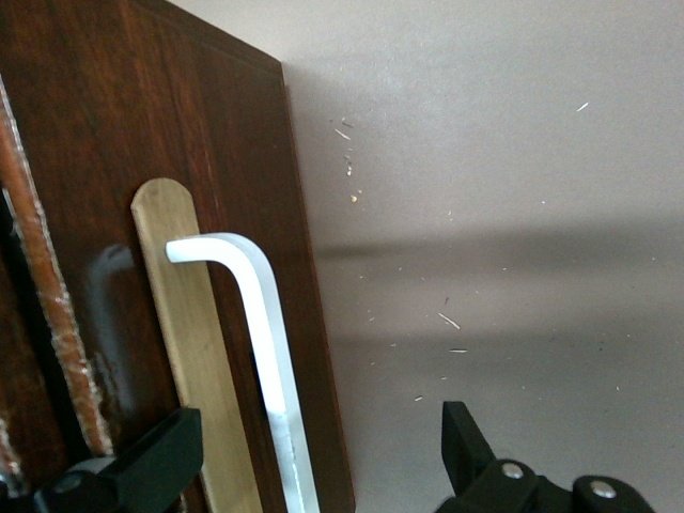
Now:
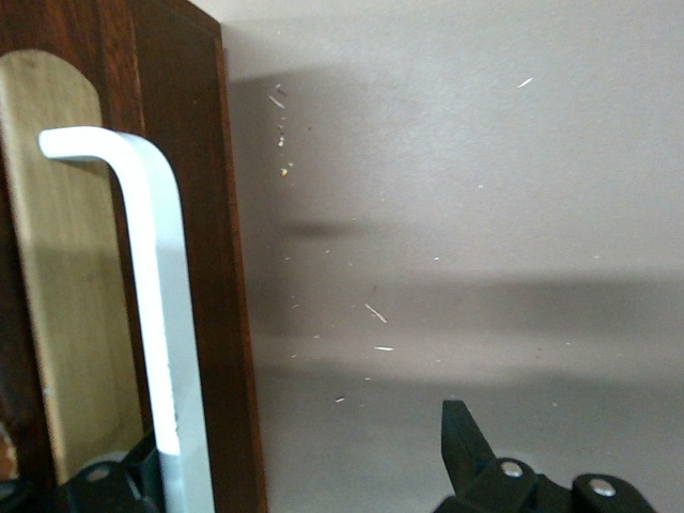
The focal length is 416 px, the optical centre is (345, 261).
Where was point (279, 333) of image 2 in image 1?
[357, 344]
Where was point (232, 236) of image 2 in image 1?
[309, 262]
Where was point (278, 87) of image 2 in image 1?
[343, 120]
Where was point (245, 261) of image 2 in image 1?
[320, 282]
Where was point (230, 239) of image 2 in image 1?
[308, 265]
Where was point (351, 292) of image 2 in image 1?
[424, 303]
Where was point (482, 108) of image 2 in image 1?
[541, 131]
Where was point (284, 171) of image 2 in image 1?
[354, 198]
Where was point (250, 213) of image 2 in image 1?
[322, 238]
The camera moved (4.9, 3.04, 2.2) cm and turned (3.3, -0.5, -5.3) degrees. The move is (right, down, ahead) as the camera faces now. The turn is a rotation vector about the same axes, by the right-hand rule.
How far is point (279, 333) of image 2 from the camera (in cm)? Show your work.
In image 1: (357, 344)
Lens distortion: small
With the camera's turn undone = (357, 344) rotated by (-3.3, 0.5, 5.3) degrees = (352, 370)
Shift in x = 352 - 279 = 73 px
Pixels from centre = 352 - 345 = 7 px
Depth = (focal length * move right - pixels from centre * move ahead) / shift = (416 * 4.9 - 7 * 2.2) / 73 = (2038.4 - 15.4) / 73 = 2023 / 73 = 27.7 cm
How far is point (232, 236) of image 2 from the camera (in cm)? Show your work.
In image 1: (309, 262)
Lens distortion: small
With the camera's turn undone = (309, 262) rotated by (-3.3, 0.5, 5.3) degrees = (312, 283)
Shift in x = 312 - 232 = 80 px
Pixels from centre = 312 - 345 = -33 px
Depth = (focal length * move right - pixels from centre * move ahead) / shift = (416 * 4.9 - (-33) * 2.2) / 80 = (2038.4 - (-72.6)) / 80 = 2111 / 80 = 26.4 cm
